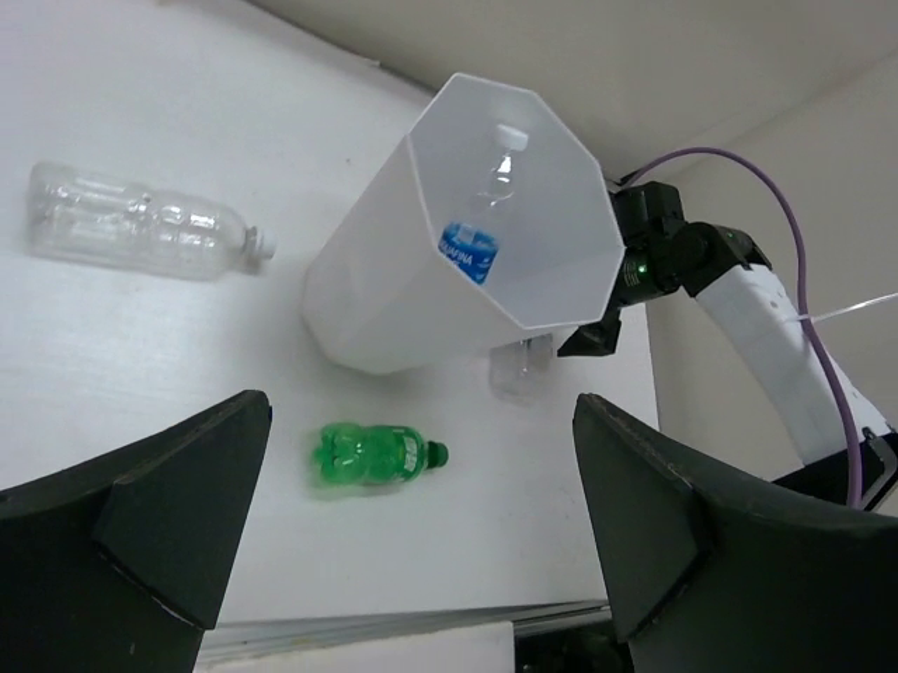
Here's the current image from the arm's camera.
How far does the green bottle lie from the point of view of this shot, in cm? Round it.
~55cm
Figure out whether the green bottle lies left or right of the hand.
Left
